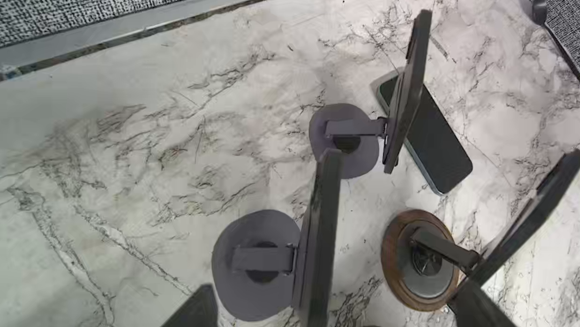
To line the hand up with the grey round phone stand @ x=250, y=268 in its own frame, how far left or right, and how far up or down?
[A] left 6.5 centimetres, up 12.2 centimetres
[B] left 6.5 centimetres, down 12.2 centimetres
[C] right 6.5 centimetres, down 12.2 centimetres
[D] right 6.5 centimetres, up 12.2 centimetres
B

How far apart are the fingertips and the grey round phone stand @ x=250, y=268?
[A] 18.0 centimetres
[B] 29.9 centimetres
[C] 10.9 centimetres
A

